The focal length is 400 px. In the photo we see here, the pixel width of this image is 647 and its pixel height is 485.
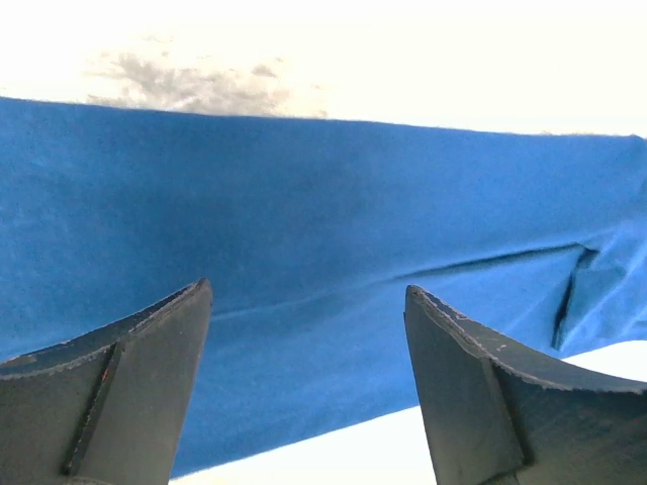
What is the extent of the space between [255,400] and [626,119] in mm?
325

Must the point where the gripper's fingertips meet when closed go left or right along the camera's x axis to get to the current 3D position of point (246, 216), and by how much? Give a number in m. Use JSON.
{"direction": "left", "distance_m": 0.030}

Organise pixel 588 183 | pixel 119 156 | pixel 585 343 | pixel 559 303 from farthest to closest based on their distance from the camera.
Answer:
pixel 585 343 → pixel 559 303 → pixel 588 183 → pixel 119 156

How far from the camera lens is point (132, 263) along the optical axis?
17.2 centimetres

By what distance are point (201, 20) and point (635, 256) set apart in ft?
1.215

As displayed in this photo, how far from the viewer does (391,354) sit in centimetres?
27.2

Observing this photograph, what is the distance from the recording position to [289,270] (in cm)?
20.9

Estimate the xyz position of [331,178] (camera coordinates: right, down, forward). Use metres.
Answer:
(0.005, -0.033, 0.198)

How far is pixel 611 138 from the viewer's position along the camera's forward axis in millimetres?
281

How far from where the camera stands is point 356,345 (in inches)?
10.03

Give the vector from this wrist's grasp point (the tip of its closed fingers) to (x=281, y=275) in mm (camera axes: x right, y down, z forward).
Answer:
(-15, -2, 59)

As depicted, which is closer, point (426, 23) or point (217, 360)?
point (426, 23)

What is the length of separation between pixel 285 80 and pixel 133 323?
4.76 inches

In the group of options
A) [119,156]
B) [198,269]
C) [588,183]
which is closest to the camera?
[119,156]

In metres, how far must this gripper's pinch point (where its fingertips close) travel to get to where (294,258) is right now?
0.060

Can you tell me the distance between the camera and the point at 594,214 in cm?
29.5

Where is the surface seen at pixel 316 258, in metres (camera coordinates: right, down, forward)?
(-0.003, 0.007, 0.214)

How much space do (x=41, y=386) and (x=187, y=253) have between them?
0.124 meters

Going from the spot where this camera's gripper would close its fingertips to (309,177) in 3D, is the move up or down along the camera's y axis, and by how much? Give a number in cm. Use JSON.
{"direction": "up", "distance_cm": 5.1}

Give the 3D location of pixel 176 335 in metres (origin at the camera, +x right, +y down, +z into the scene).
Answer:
(-0.043, 0.027, 0.115)

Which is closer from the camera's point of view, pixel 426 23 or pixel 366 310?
pixel 426 23

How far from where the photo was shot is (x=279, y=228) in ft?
0.648

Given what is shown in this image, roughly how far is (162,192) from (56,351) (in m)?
0.097

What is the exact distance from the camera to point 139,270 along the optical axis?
17.5 centimetres

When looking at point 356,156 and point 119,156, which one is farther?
point 356,156

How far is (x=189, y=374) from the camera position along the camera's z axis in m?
0.127

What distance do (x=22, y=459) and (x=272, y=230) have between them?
0.468 ft
